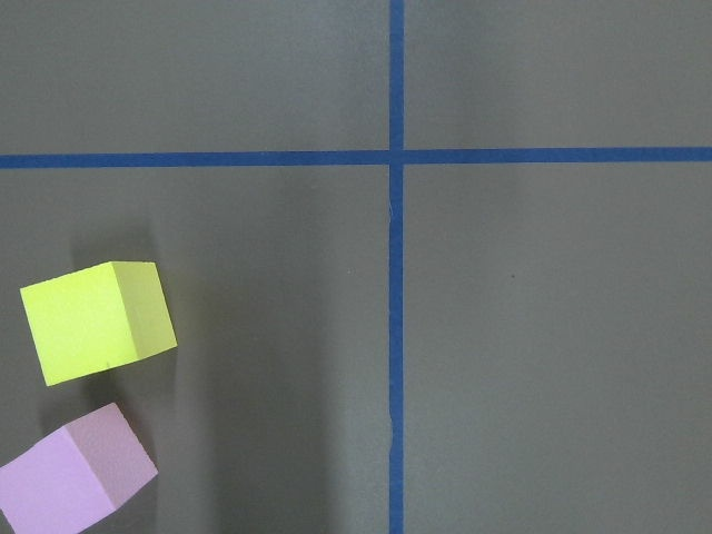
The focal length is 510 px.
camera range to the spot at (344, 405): 36.3 centimetres
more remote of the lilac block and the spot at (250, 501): The spot at (250, 501)
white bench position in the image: White bench not visible
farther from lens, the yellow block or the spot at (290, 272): The spot at (290, 272)
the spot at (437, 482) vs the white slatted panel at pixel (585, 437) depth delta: Not in this picture
